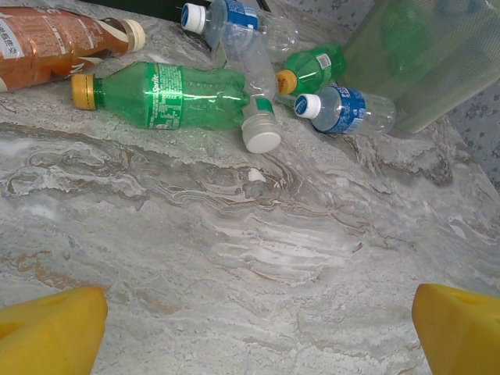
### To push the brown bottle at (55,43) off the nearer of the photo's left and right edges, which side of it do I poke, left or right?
right

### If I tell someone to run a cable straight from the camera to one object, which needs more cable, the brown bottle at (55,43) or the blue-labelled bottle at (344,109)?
the blue-labelled bottle

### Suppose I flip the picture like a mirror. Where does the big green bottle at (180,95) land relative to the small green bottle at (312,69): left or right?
right

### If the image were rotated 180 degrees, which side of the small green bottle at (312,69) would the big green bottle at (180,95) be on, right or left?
right

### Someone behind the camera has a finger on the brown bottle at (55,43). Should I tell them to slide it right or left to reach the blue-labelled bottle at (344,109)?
right

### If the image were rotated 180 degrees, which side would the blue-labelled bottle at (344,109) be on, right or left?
left

